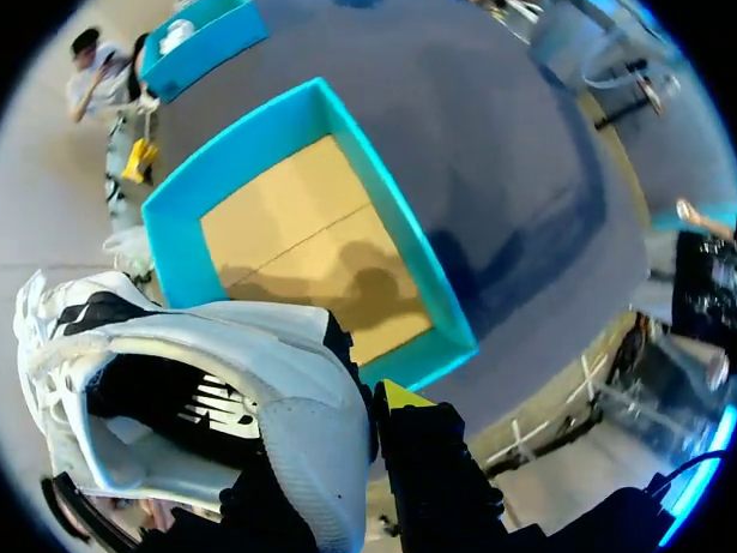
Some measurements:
In this photo, does the surface at (361, 136) lie less than 20 cm from the point the shot was taken from? (Y/N)
Answer:
N
Length of the straight line joining the surface at (361, 136) and the surface at (284, 187)? Roughly is fine. Use a full sentence.
Answer:
distance from the surface at (361, 136) to the surface at (284, 187) is roughly 19 cm
What's the depth of the surface at (284, 187) in this frame? Roughly is fine. Use a full sentence.
Answer:
From where the picture was taken, the surface at (284, 187) is about 37 cm away.
The surface at (422, 222) and the surface at (519, 346): distance? Roughly is fine. Use a full sentence.
Answer:
The surface at (519, 346) lies at a distance from the surface at (422, 222) of about 27 cm.
In three-dimensional space, how far apart are the surface at (408, 146) and the surface at (263, 286)? Roughly is fine. Use a full sentence.
Answer:
The real-world distance between the surface at (408, 146) and the surface at (263, 286) is approximately 33 cm.
Estimate depth: the surface at (422, 222). Roughly is fine. Use a full sentence.
Answer:
The estimated depth of the surface at (422, 222) from the camera is 38 cm.
From where this photo was taken, how far away is the surface at (408, 146)? Roughly is fine. Use a full sentence.
Answer:
Judging by eye, the surface at (408, 146) is 38 cm from the camera.
